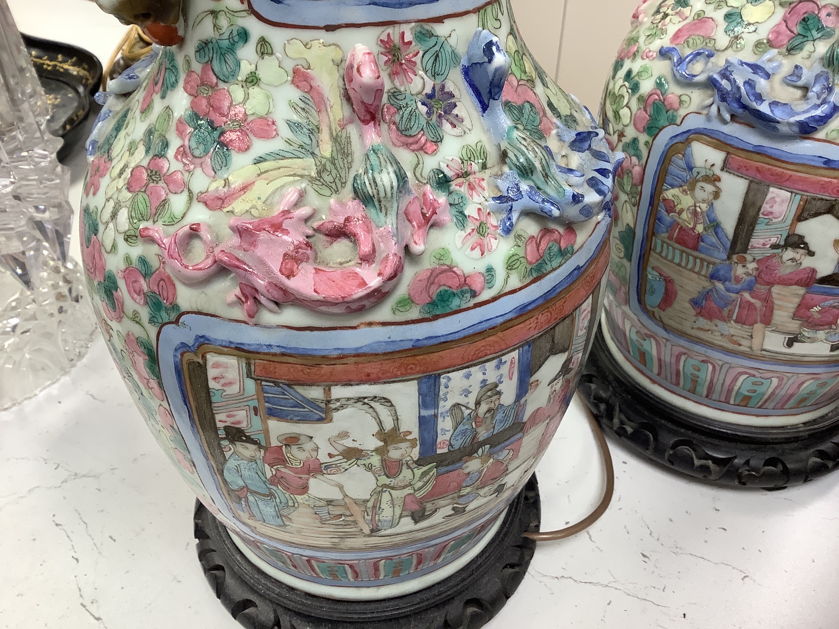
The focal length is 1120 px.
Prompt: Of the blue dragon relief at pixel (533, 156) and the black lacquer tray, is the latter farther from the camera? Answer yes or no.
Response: yes

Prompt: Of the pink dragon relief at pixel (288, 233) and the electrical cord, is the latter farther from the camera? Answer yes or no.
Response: yes

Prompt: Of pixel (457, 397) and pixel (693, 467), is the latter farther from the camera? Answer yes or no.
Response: yes

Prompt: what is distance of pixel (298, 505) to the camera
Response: about 0.438 meters

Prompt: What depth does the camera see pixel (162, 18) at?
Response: about 0.389 meters

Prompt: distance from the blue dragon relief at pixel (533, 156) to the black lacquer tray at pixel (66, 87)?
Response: about 0.634 meters

